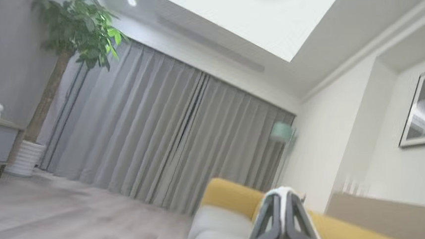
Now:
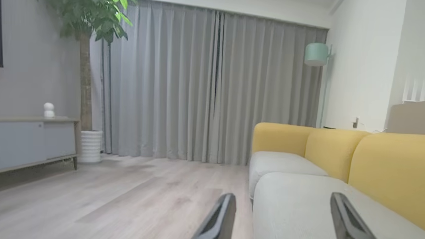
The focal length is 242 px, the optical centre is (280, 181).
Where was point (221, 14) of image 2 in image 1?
[206, 76]
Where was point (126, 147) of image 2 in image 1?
[65, 168]
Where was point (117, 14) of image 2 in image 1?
[107, 46]
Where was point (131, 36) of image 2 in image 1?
[113, 68]
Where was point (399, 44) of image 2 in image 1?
[346, 145]
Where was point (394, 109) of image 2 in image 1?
[335, 196]
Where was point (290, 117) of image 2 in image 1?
[247, 179]
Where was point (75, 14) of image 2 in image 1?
[65, 34]
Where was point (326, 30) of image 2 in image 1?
[294, 116]
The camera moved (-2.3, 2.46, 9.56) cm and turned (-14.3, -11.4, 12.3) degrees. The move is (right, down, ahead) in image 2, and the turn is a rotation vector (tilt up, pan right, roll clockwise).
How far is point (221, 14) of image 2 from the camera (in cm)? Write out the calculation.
In image 1: (206, 76)
Lens distortion: small
Corrected for the turn = (206, 76) rotated by (14.3, 11.4, -12.3) degrees = (220, 18)
Disparity in y = 18 - 14 = 4 px, too small to triangulate
Depth ≈ 315.5 cm
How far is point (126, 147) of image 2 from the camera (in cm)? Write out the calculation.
In image 1: (65, 168)
Lens distortion: too large to triangulate
Depth ≈ 333.0 cm
